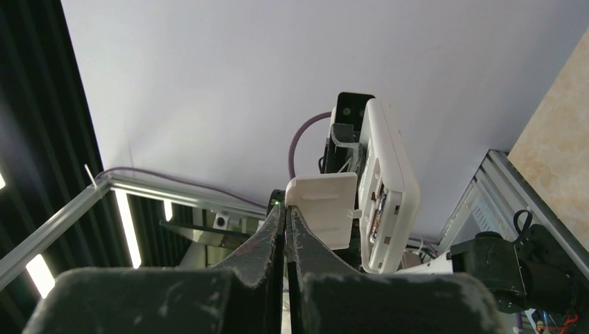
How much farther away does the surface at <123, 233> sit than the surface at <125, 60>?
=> About 242.0 cm
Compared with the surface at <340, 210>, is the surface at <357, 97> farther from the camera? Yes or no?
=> Yes
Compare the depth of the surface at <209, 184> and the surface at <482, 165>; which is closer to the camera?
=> The surface at <482, 165>
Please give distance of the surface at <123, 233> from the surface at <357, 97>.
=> About 336.9 cm
